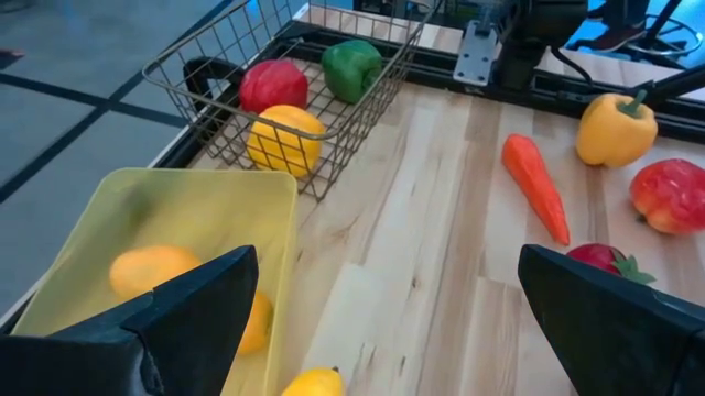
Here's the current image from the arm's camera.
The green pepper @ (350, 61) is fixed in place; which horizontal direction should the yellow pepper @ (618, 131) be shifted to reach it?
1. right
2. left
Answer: 2
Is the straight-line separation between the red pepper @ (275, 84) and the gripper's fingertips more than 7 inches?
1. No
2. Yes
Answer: 2
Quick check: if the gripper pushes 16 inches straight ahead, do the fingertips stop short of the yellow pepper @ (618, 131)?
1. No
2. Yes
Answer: 1
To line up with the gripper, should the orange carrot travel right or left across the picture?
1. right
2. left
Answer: 2
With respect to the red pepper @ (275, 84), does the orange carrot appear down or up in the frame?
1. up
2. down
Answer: 2
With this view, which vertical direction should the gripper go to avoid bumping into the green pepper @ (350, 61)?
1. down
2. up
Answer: 1
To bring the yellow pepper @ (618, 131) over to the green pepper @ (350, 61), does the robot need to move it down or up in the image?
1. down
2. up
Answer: 2
